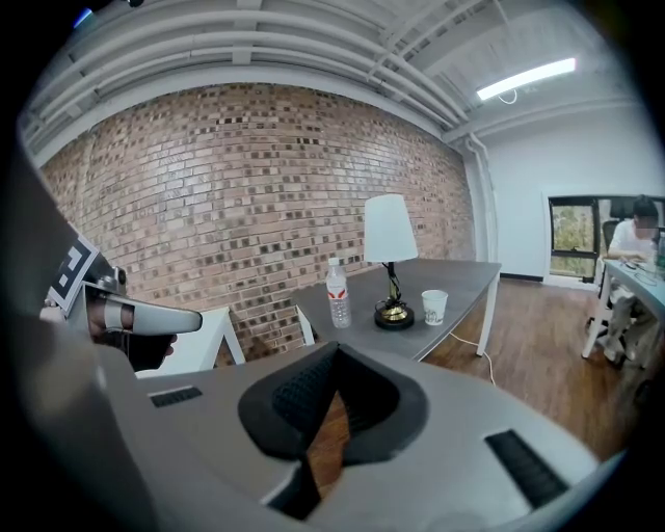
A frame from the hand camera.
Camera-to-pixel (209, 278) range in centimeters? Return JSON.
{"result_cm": 75.0}
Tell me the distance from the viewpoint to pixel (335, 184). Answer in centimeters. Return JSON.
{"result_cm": 105.3}
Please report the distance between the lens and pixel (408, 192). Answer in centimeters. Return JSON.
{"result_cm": 139.4}
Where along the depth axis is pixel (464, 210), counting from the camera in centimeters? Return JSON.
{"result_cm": 204.5}
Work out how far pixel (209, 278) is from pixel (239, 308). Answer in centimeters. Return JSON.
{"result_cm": 24.6}
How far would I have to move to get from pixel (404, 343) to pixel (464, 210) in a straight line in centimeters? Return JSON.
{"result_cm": 277.5}
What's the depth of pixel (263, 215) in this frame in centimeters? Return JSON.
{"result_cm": 86.4}
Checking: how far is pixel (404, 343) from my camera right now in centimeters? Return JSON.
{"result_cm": 36.0}
